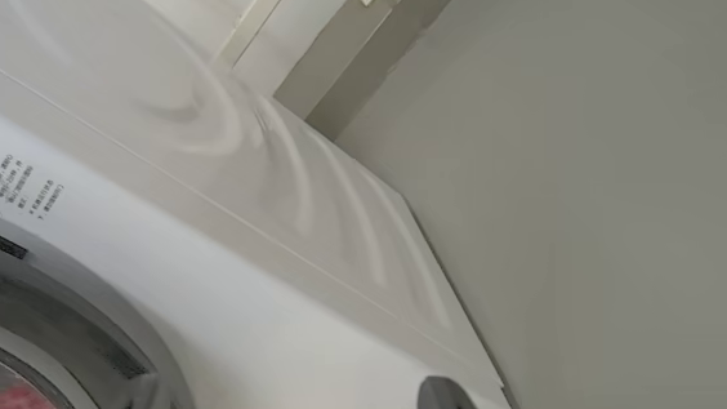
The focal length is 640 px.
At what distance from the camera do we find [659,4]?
0.809 m

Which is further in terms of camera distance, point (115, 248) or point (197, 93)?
point (197, 93)

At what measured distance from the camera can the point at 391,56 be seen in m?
1.246

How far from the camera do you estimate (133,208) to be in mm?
397

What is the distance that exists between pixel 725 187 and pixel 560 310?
172 millimetres

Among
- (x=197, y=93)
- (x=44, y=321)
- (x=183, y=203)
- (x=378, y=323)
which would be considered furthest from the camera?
(x=197, y=93)

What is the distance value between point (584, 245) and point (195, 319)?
419mm

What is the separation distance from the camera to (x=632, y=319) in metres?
0.592

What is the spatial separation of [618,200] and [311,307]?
1.220 ft

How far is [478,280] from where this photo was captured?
76.7cm

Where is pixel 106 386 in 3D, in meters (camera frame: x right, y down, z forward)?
(-0.171, 0.118, 0.389)

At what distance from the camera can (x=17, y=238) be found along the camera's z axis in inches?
15.58

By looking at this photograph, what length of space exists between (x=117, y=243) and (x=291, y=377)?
180 millimetres

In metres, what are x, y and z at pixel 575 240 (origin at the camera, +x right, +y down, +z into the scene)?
(0.216, 0.040, 0.696)

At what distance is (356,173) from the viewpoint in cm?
88.3

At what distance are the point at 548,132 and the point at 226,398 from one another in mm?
526

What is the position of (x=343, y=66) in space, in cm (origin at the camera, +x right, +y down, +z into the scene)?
(-4.4, -24.8, 125.2)

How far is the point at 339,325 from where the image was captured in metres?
0.481

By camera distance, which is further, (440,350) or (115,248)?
(440,350)

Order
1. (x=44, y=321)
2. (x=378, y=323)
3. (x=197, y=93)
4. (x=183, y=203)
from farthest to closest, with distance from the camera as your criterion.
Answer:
(x=197, y=93), (x=378, y=323), (x=183, y=203), (x=44, y=321)

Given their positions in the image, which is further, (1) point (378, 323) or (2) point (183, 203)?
(1) point (378, 323)

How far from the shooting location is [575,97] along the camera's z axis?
830 mm

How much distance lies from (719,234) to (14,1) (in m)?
0.602
